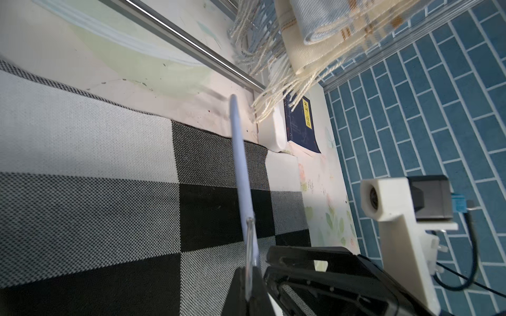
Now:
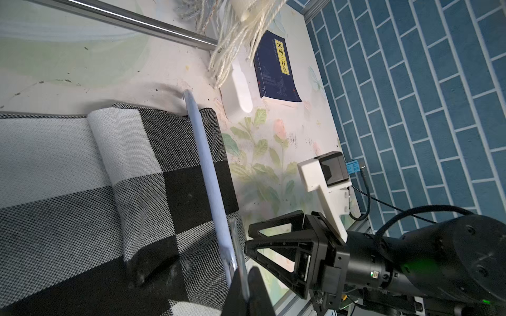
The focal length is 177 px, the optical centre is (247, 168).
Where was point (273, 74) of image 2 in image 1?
[299, 125]
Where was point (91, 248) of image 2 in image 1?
[120, 245]
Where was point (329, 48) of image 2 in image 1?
[343, 117]
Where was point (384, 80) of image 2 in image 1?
[392, 152]
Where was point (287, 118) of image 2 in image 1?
[307, 165]
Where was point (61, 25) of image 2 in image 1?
[152, 43]
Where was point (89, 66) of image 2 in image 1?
[163, 78]
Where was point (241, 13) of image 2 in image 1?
[297, 68]
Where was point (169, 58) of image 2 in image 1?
[222, 90]
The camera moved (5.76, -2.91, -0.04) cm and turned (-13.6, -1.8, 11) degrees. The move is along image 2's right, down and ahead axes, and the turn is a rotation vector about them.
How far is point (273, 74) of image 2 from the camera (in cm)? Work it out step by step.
Same point in image 1: (299, 125)
Lens distortion: small, but non-square pixels can throw off triangulation
Estimated depth ≈ 43.7 cm
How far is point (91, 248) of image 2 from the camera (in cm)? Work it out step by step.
Same point in image 1: (120, 245)
Lens distortion: small, but non-square pixels can throw off triangulation
Estimated depth ≈ 17.7 cm
